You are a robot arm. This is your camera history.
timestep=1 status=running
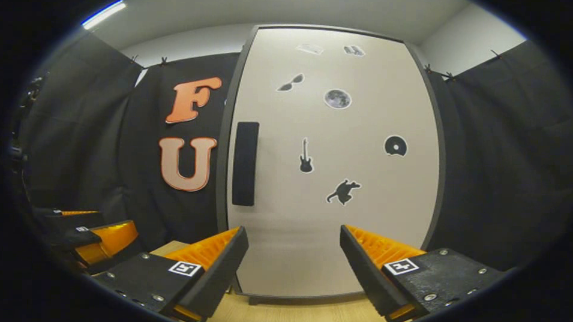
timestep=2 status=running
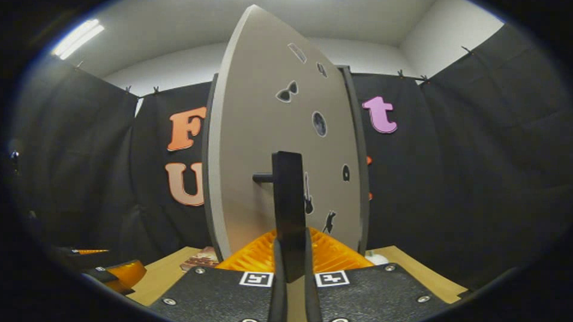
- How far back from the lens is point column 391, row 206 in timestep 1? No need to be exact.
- 12 inches
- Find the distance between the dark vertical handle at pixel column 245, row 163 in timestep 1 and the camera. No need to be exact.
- 12 inches
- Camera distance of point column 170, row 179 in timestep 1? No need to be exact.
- 36 inches
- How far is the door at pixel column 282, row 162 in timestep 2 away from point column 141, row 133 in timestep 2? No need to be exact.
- 51 inches
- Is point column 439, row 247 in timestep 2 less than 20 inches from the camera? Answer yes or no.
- no
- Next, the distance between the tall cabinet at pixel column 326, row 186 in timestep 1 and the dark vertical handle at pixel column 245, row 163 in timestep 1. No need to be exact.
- 5 inches
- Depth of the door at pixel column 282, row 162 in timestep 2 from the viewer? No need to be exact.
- 5 inches
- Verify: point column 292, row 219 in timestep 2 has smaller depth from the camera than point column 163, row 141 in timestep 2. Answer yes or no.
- yes
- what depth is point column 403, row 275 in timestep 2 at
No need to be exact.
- 2 inches
